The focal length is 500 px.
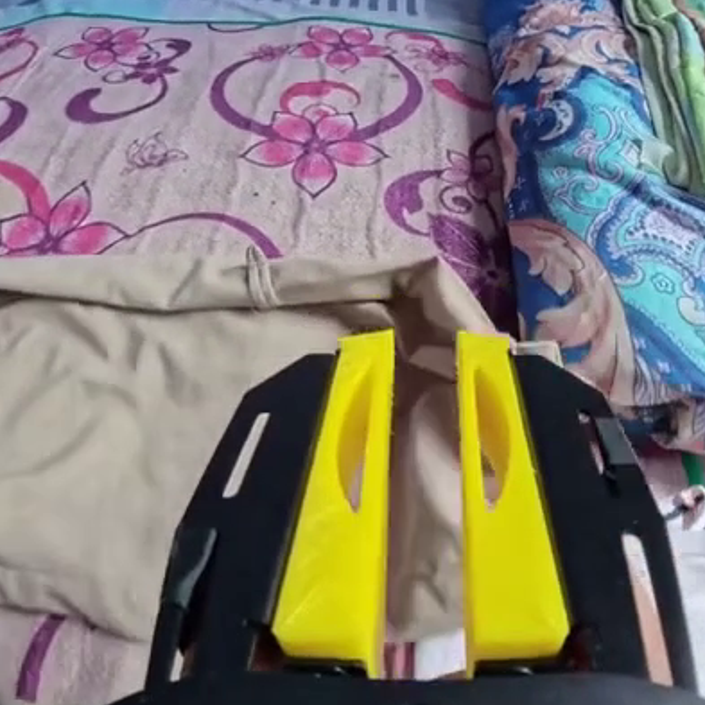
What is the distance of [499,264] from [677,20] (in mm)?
390

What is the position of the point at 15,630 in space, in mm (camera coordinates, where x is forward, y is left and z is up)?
(288, 245, -193)

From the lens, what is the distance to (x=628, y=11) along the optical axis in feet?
1.629

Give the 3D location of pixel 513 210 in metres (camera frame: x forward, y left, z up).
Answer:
(0.454, -0.152, 0.136)

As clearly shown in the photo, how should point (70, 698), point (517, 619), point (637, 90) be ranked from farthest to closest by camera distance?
point (637, 90)
point (70, 698)
point (517, 619)

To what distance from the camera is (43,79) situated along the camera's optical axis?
59.5 centimetres

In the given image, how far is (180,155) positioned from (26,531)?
15.78 inches

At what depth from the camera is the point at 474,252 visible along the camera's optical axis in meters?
0.474

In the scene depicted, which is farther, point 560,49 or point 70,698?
point 560,49

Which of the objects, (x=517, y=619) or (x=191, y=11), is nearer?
(x=517, y=619)

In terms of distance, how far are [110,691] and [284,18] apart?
87.8cm

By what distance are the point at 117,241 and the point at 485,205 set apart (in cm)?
37.0

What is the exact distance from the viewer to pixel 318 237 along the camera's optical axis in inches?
18.62

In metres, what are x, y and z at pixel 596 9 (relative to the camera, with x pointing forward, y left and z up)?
(0.515, -0.302, 0.449)

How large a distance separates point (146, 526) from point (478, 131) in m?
0.531

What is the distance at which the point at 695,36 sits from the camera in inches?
16.52

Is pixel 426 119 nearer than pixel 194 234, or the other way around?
pixel 194 234

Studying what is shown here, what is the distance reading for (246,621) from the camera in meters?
0.065

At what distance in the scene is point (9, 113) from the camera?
55.4cm

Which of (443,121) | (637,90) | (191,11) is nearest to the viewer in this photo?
(637,90)

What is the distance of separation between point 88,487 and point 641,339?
398 mm

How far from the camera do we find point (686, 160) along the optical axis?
36.7cm

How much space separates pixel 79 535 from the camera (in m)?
0.313
